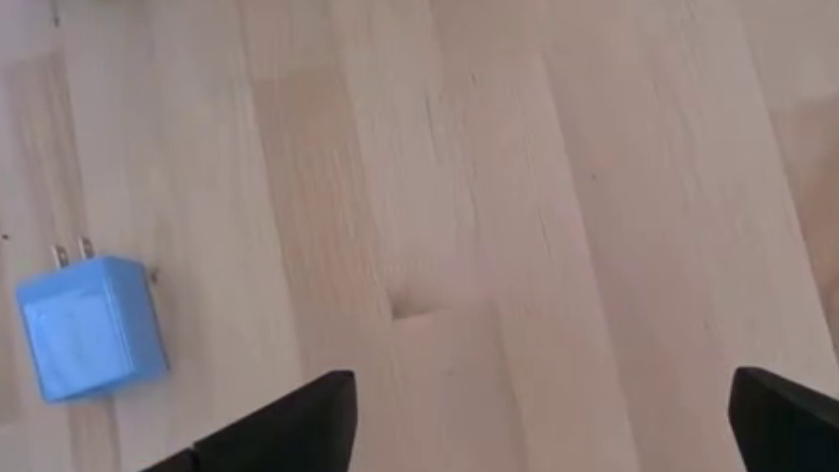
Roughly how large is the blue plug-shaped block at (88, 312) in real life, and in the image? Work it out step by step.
Real size ≈ 5.8 cm
Edge pixels: (76, 264), (108, 392)
Size in the image = √((108 − 76)² + (392 − 264)²) = 132 px
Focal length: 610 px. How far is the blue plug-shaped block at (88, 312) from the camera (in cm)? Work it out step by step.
Depth = focal length × real size / size in the image = 610 × 5.8 / 132 = 26.8 cm
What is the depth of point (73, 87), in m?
0.30
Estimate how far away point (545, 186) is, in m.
0.28
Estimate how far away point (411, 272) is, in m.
0.28
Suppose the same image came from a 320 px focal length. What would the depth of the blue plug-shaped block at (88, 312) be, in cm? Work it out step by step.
Depth = focal length × real size / size in the image = 320 × 5.8 / 132 = 14.1 cm
